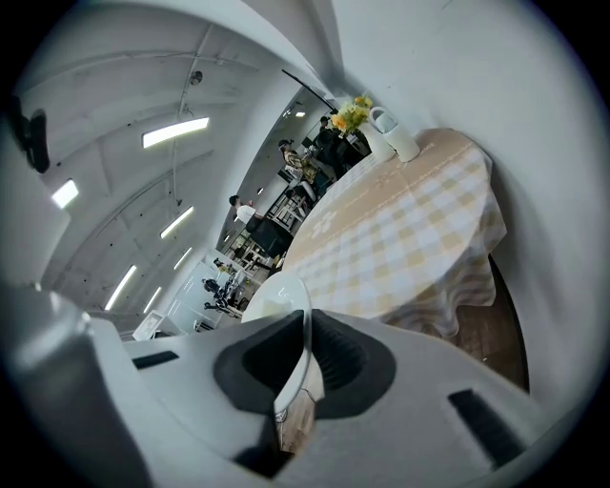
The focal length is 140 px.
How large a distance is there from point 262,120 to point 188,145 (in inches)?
69.61

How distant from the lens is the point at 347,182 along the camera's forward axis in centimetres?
82.8

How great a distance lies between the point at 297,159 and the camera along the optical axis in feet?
7.290

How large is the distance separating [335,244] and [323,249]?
62mm

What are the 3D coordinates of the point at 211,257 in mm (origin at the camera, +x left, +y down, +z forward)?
(3592, 700, 4808)

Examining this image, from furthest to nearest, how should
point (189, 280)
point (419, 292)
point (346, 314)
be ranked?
1. point (189, 280)
2. point (346, 314)
3. point (419, 292)

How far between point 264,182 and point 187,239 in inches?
141.70

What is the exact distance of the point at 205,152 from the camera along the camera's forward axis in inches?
119.15

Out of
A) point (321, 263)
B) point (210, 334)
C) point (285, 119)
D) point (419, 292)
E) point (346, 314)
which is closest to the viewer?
point (210, 334)

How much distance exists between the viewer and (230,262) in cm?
480.3

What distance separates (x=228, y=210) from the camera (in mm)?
4666

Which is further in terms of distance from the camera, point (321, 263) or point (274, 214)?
point (274, 214)

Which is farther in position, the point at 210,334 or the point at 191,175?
the point at 191,175

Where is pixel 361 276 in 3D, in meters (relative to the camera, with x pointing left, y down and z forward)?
(-0.126, 0.086, 0.311)

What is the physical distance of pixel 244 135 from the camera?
9.437ft

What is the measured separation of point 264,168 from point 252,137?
1577mm

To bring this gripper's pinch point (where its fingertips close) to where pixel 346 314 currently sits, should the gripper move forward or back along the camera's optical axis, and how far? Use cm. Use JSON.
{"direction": "forward", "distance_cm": 17.1}

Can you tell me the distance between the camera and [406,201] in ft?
1.080

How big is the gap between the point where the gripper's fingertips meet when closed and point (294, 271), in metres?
0.549

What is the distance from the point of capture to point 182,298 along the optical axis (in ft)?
13.876

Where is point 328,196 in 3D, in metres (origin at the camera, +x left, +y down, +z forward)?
(-0.150, -0.294, 0.963)

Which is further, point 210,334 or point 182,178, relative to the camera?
point 182,178

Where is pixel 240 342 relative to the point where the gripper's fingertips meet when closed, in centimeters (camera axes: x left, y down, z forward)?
(2.5, -0.3, -4.9)

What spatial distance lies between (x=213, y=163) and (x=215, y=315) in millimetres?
5090

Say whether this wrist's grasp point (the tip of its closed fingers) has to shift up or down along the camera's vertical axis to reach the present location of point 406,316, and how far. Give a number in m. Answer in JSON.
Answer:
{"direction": "down", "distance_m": 0.076}

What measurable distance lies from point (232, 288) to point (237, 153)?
3287 millimetres

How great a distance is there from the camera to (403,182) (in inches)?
15.02
